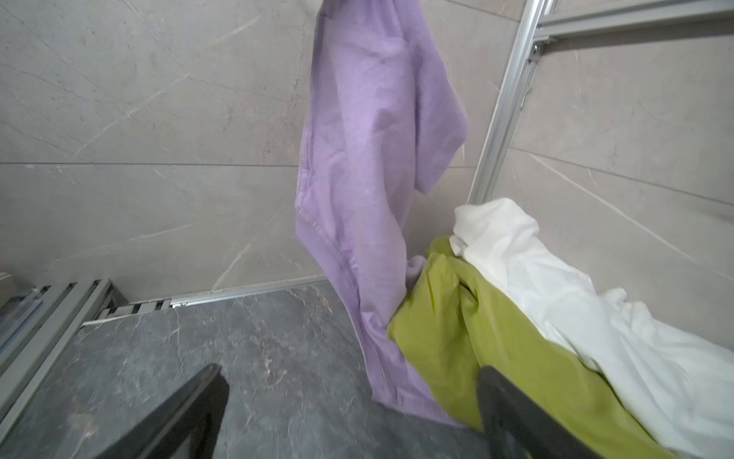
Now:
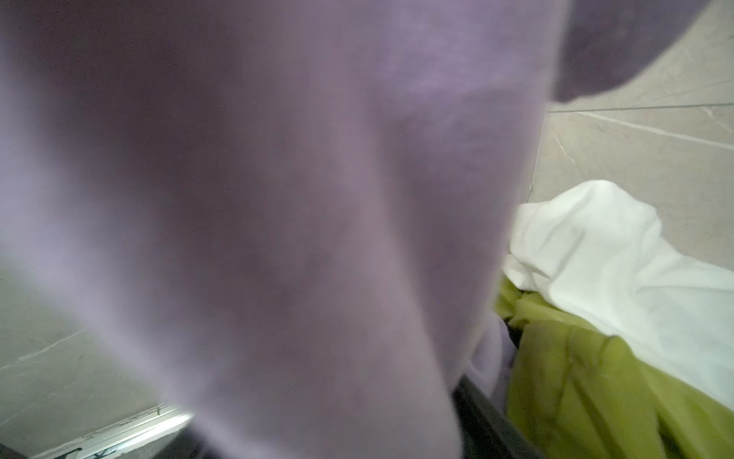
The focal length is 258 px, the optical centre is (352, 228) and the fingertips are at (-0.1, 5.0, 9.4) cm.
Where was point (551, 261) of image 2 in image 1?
[470, 237]
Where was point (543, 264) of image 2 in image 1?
[466, 239]
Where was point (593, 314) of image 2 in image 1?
[481, 265]
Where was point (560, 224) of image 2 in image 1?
[480, 218]
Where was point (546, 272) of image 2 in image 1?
[467, 243]
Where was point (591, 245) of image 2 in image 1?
[490, 231]
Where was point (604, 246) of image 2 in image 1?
[495, 233]
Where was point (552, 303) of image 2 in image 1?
[464, 258]
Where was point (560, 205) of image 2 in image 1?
[484, 208]
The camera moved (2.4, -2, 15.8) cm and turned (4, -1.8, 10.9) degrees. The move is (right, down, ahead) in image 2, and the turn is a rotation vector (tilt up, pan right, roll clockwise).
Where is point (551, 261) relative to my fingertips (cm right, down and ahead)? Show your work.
Same point in image 1: (470, 237)
Lens distortion: small
With the camera's turn undone = (470, 237) rotated by (-4, 1.8, -10.9) degrees = (481, 232)
Shift in x = 481 - 551 = -70 px
Pixels from centre = 481 - 352 = 129 px
Depth = (focal length * move right - pixels from centre * move ahead) / shift = (258 * 2.4 - 129 * 15.8) / (-70) = (619.2 - 2038.2) / (-70) = -1419 / (-70) = 20.3 cm
Right of the camera ~ 15.8 cm
Down from the camera ~ 2.4 cm
From the fingertips = (right, down, depth) - fingertips = (15.8, 2.4, 20.3) - (-0.1, 5.0, 9.4) = (15.9, -2.6, 10.9) cm
Is that point where the fingertips would close? no
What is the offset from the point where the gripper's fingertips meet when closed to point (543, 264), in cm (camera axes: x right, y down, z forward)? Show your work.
Same point in image 1: (466, 239)
Lens distortion: small
With the camera's turn undone = (466, 239) rotated by (-4, 1.8, -10.9) degrees = (478, 234)
Shift in x = 478 - 543 = -65 px
Pixels from centre = 478 - 352 = 126 px
Depth = (focal length * move right - pixels from centre * move ahead) / shift = (258 * 2.4 - 126 * 15.8) / (-65) = (619.2 - 1990.8) / (-65) = -1371.6 / (-65) = 21.1 cm
Right of the camera ~ 15.7 cm
Down from the camera ~ 2.7 cm
From the fingertips = (right, down, depth) - fingertips = (15.7, 2.7, 21.1) - (-0.1, 5.0, 9.4) = (15.8, -2.3, 11.7) cm
Is that point where the fingertips would close? no
